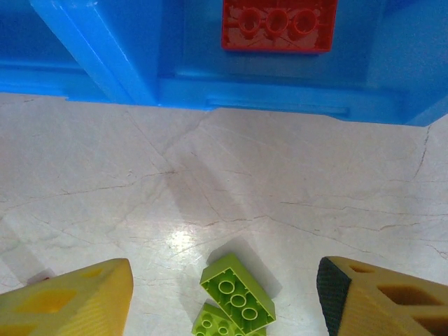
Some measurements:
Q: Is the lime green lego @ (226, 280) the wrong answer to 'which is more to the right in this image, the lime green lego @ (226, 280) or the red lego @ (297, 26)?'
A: yes
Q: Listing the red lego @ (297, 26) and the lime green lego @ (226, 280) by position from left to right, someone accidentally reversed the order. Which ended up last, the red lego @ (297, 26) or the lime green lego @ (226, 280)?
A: the lime green lego
